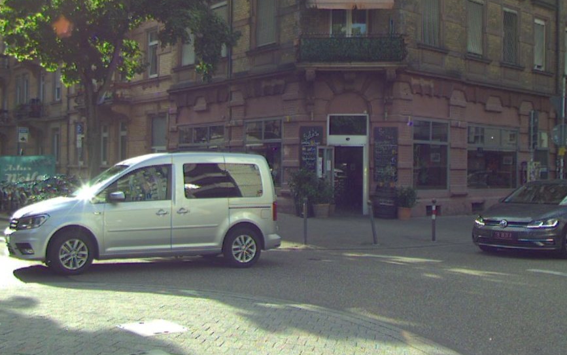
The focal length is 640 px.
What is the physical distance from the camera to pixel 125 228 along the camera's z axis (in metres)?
9.42

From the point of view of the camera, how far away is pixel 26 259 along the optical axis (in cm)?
976

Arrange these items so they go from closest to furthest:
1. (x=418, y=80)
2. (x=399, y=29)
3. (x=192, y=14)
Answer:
(x=192, y=14) < (x=399, y=29) < (x=418, y=80)

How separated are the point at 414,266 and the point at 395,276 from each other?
0.95m

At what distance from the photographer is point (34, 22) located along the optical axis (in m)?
18.9

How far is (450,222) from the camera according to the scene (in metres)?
18.3

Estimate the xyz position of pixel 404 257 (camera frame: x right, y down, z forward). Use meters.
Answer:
(2.01, 1.28, 11.11)

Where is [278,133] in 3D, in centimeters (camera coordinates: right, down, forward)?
(-21, -137, 2109)

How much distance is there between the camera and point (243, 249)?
10.3 m

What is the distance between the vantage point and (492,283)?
8.63m

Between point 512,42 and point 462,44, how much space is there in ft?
12.1

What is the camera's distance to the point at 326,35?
19.6 metres

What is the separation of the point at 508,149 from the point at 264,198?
1778 centimetres

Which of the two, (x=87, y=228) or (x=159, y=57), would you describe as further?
(x=159, y=57)

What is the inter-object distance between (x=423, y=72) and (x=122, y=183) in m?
14.1

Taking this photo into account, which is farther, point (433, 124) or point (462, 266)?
point (433, 124)

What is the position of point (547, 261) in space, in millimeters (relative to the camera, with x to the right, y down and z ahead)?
(4312, 1311, 11037)

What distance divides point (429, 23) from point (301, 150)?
236 inches

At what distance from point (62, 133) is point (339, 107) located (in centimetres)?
1965

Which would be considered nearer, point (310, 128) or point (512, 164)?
point (310, 128)

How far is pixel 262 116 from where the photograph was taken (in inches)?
945

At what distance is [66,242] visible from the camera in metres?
9.02

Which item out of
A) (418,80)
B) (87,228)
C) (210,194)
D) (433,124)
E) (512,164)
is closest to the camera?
(87,228)
